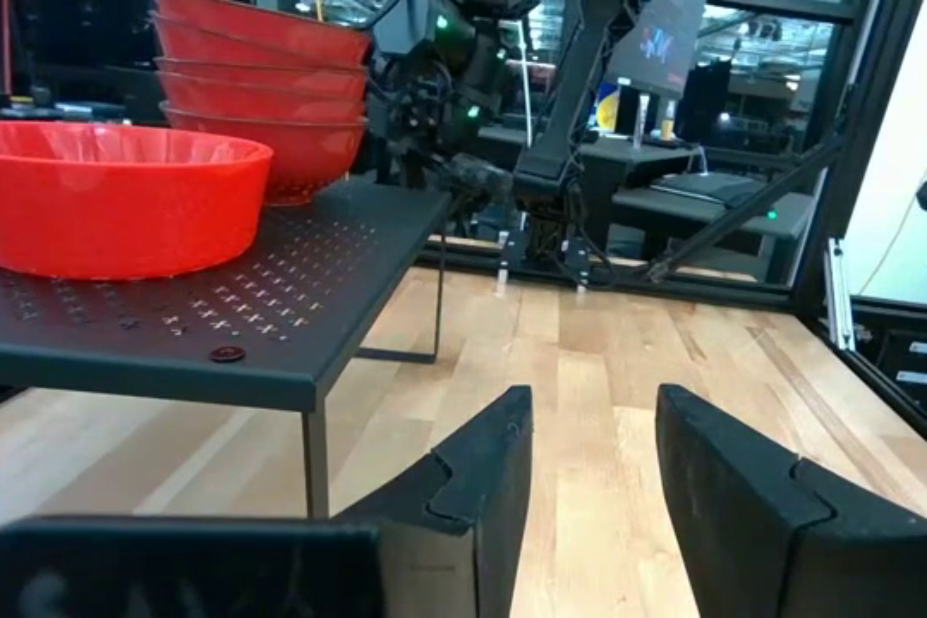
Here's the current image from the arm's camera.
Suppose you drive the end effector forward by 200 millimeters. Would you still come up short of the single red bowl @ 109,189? No
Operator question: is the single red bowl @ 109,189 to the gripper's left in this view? Yes
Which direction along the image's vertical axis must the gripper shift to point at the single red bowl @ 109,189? Up
